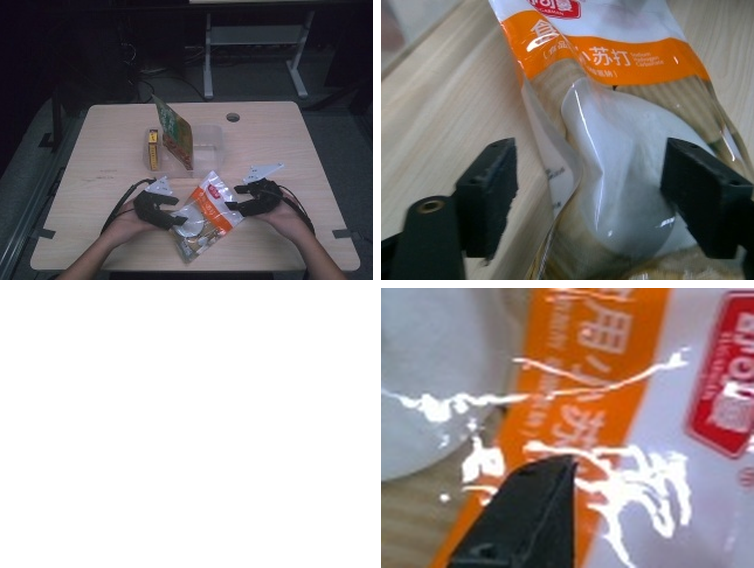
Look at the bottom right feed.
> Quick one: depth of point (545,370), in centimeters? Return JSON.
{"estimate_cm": 17.3}
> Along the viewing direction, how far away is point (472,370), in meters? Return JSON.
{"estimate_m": 0.179}
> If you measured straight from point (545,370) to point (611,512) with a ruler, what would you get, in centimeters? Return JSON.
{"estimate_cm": 4.6}
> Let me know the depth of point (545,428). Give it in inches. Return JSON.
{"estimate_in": 6.6}
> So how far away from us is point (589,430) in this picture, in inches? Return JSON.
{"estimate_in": 6.4}
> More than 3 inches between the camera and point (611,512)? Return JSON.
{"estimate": true}
